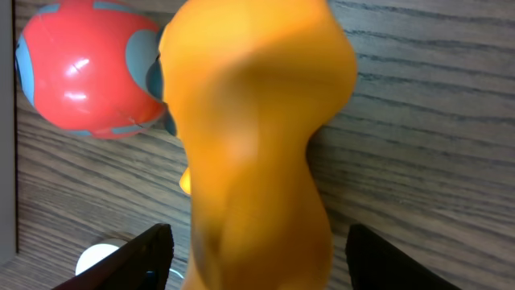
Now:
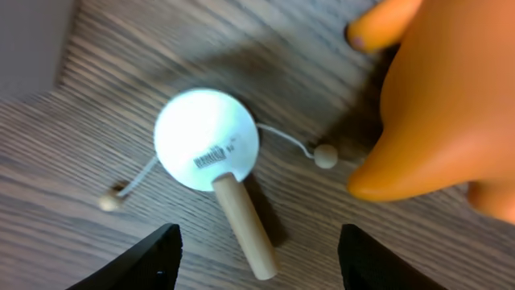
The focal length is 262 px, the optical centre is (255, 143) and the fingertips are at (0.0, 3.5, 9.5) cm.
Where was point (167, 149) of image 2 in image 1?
out of view
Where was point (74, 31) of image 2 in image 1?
[18, 215]
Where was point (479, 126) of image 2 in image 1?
out of view
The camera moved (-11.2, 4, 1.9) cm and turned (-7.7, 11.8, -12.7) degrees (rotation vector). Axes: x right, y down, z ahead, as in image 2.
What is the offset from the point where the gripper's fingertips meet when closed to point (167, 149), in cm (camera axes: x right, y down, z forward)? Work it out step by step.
Same point in image 1: out of view, so can't triangulate
Estimated depth: about 12.9 cm
Right of the camera = (x - centre x) * depth / focal length = (167 - 255) * 12.9 / 262 = -4.3 cm
Down from the camera = (y - centre y) * depth / focal length = (149 - 143) * 12.9 / 262 = 0.3 cm
From the fingertips = (right, down, depth) - fingertips = (-4.3, 0.3, 12.9) - (0.0, 3.5, 9.5) = (-4.3, -3.2, 3.4) cm
Would closing now pinch that exact spot? no
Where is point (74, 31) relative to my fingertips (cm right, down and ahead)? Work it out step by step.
Same point in image 1: (18, 215)
Lens distortion: small
Without the rotation = (18, 215) rotated by (7.7, -11.8, 12.7) degrees = (-108, 119)
Parallax in x = -108 - 74 = -182 px
Pixels from centre = -108 - 255 = -363 px
Depth = (focal length * move right - pixels from centre * move ahead) / parallax = (262 * (-11.2) - (-363) * 1.9) / (-182) = (-2934.4 - (-689.7)) / (-182) = -2244.7 / (-182) = 12.3 cm
Right of the camera: about -8.6 cm
Down from the camera: about -5.4 cm
From the fingertips = (right, down, depth) - fingertips = (-8.6, -5.4, 12.3) - (0.0, 3.5, 9.5) = (-8.6, -8.9, 2.8) cm
Would closing now pinch that exact spot? no
